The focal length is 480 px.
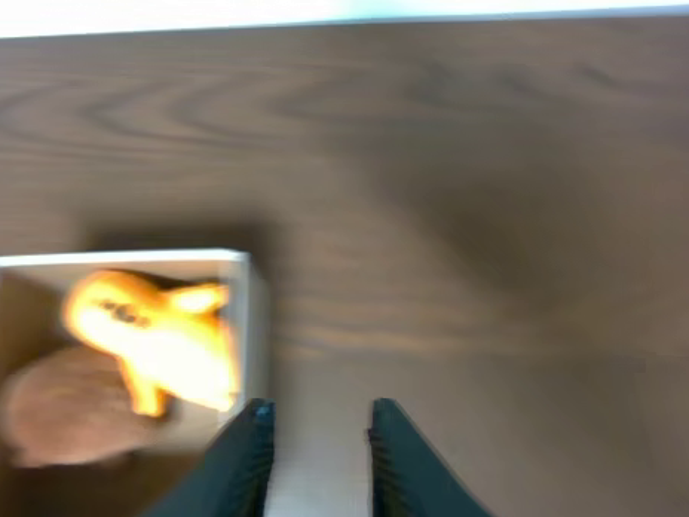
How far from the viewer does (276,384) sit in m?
0.399

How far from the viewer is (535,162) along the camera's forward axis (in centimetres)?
46.0

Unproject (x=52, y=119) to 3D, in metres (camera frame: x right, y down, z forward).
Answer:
(-0.302, -0.144, 0.480)

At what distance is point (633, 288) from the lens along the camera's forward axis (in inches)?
16.63

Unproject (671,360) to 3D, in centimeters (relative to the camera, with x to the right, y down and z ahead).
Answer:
(26.6, 8.3, 40.4)

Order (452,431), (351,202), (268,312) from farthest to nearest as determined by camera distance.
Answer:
(351,202) > (268,312) > (452,431)

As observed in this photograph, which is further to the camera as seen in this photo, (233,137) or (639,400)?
(233,137)

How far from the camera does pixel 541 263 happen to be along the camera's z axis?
430 mm

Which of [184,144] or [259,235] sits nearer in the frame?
[259,235]

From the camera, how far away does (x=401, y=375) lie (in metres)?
0.401

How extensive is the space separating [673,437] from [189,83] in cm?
53.7

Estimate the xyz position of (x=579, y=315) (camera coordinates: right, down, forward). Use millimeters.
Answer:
(198, 48, 416)

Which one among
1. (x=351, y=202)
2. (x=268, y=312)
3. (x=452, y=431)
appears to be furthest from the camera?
(x=351, y=202)

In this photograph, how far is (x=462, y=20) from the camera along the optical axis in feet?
1.677

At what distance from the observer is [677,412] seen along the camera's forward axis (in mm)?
392

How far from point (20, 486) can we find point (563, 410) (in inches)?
16.88

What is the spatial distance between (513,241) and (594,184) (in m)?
0.097

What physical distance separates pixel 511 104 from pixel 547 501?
1.157 feet

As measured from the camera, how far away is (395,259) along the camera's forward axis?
0.432 m

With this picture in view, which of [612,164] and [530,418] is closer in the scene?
[530,418]

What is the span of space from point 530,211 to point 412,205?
107 millimetres

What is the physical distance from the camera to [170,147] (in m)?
0.468

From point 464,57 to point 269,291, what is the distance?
310 mm
